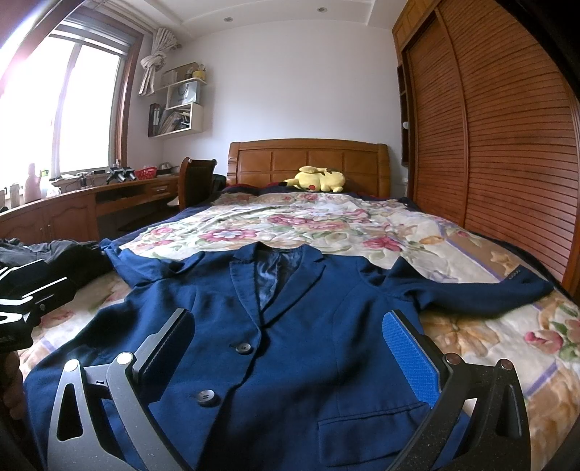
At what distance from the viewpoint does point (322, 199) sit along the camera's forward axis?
146.6cm

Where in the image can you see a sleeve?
(482, 295)

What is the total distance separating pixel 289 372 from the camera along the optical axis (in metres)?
0.19

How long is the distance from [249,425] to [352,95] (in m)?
2.16

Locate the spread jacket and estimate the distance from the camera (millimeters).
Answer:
[290, 344], 248 millimeters

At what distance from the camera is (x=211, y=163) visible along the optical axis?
1.47 metres

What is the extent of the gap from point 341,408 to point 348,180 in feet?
5.80

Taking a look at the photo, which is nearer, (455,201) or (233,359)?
(233,359)

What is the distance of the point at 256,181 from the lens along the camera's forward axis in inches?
71.49

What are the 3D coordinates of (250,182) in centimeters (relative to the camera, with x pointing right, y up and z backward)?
(-32.3, 54.3, -181.9)

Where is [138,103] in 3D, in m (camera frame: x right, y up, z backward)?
(-1.390, 1.323, -1.393)

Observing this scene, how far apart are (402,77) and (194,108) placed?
1904 mm

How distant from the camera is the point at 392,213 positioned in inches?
40.11

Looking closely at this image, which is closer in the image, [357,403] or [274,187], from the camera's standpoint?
[357,403]

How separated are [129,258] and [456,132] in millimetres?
1405

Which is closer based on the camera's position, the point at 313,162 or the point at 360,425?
the point at 360,425

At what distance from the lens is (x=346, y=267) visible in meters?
0.45

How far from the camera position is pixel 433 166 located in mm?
1086

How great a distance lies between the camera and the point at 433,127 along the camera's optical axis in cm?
101.2
